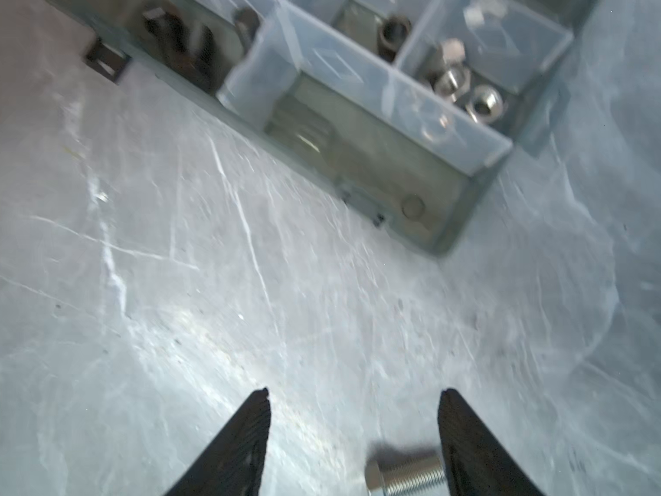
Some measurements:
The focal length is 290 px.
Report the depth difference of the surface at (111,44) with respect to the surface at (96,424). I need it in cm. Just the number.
-3.1
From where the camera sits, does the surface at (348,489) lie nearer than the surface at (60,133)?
Yes
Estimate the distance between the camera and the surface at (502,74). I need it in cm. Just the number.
18.5
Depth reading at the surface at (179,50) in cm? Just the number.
21.2
